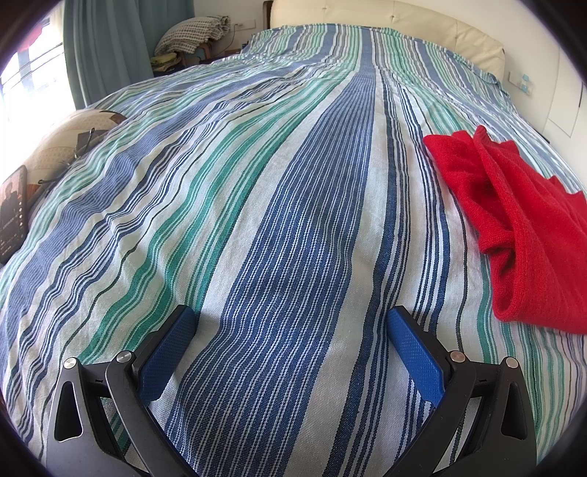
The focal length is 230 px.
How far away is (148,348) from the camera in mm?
73

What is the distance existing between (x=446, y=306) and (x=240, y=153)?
7.67 inches

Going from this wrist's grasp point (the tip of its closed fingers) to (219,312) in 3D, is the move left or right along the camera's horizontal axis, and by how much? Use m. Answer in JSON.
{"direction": "left", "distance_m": 0.040}

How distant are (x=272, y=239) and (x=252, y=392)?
84mm

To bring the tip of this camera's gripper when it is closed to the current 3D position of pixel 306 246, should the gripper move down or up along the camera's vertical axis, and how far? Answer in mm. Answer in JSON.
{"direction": "up", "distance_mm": 37}

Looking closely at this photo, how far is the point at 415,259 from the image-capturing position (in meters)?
0.13

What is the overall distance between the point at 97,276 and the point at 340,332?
172 millimetres

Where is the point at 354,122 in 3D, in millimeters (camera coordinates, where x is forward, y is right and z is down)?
(226, 67, -146)

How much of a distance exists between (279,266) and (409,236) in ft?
0.29

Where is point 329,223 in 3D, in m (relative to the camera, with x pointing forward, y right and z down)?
(0.139, 0.021, -0.017)

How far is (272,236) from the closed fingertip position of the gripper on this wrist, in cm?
4.5

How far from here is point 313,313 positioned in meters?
0.11

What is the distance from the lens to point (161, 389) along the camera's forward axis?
0.231 ft

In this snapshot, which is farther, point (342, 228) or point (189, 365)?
point (342, 228)

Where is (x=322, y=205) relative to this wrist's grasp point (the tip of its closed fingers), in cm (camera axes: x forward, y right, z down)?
(1.7, 1.8, -6.4)

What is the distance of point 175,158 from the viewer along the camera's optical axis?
0.20 m

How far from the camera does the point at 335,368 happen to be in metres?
0.10

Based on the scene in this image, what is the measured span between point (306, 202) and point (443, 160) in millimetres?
143

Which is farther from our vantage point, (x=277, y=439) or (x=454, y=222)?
(x=454, y=222)

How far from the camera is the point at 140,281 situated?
0.406 feet

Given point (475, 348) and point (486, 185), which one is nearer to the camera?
point (475, 348)

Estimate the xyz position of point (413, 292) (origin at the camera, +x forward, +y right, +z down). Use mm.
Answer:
(120, 69, 24)

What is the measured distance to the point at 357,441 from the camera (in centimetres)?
7.3

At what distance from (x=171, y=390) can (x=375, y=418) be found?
97mm

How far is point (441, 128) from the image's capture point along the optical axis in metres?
0.24
